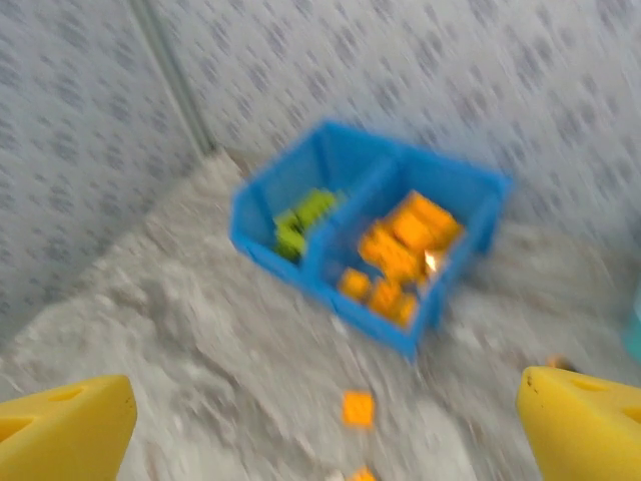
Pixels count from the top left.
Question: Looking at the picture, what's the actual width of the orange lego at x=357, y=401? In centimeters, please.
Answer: approx. 3.4 cm

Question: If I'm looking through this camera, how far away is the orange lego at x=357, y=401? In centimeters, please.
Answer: approx. 42.8 cm

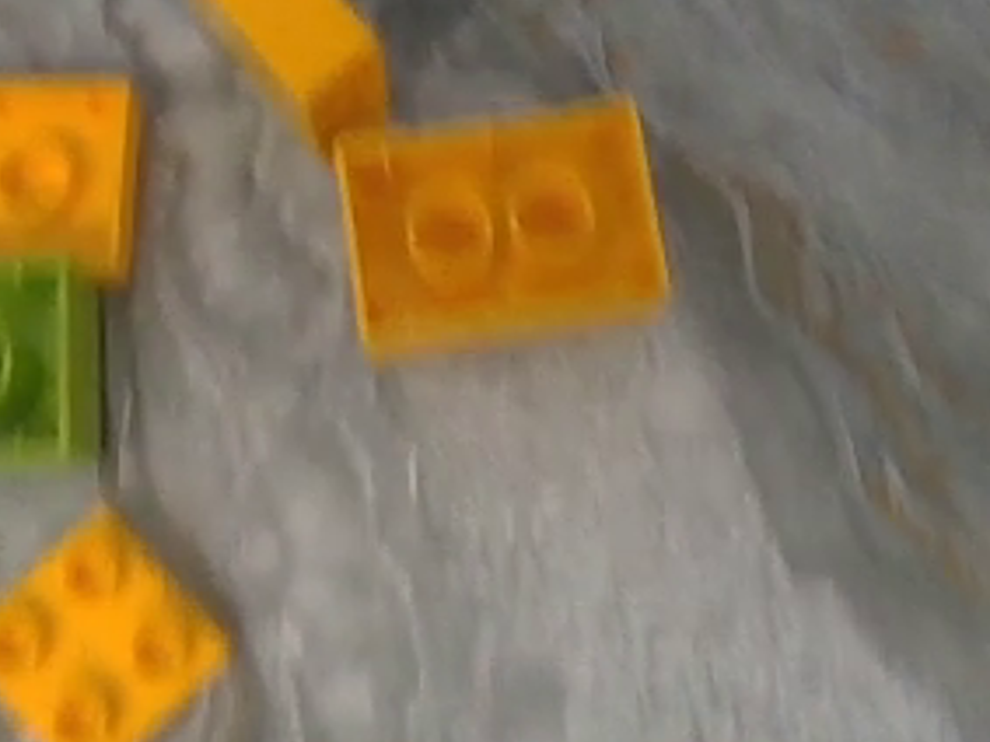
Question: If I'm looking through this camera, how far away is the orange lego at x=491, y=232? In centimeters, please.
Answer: approx. 21.2 cm

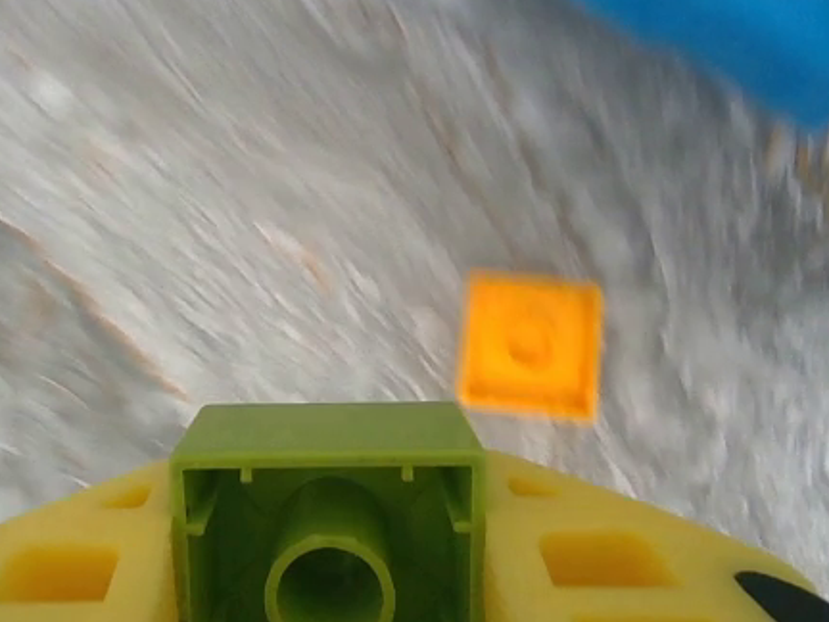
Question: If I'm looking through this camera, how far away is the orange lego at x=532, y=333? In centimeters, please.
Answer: approx. 17.9 cm

